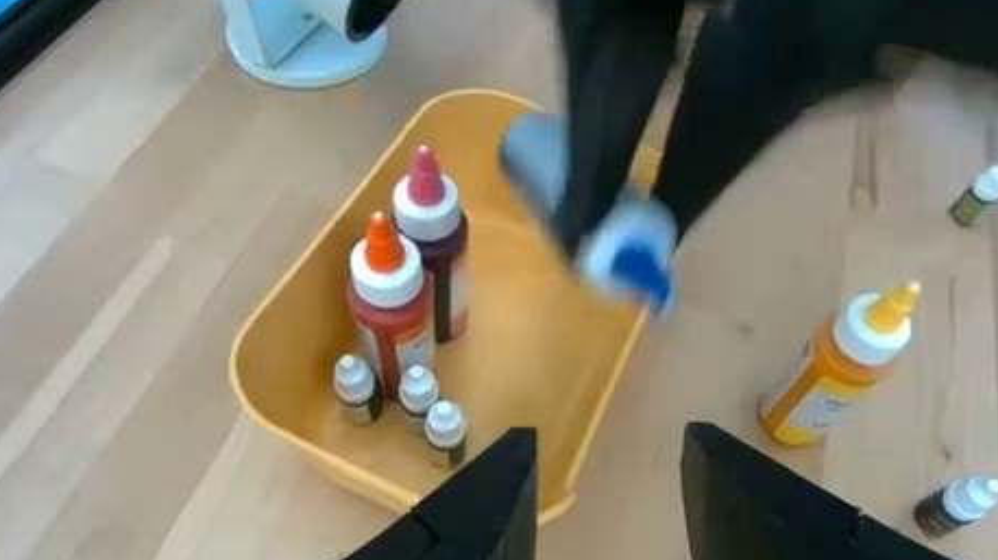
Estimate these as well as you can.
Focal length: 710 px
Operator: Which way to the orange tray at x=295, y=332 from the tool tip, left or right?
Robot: Left.
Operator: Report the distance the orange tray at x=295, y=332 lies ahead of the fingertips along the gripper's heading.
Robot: 7.1 in.
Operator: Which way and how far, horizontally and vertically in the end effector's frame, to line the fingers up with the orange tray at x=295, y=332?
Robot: Left 4.6 in, down 1.7 in.
